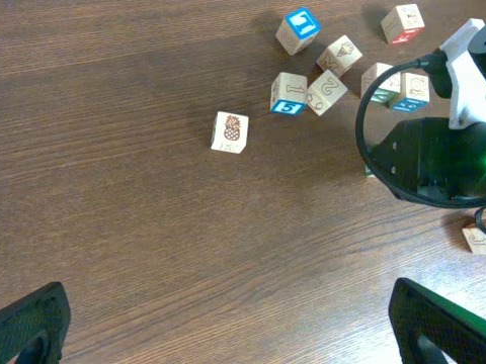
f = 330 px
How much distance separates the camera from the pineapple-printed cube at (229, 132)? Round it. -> 31 cm
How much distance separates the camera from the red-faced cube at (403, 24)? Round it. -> 38 cm
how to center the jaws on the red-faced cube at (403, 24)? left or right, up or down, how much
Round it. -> right: 20 cm, up: 7 cm
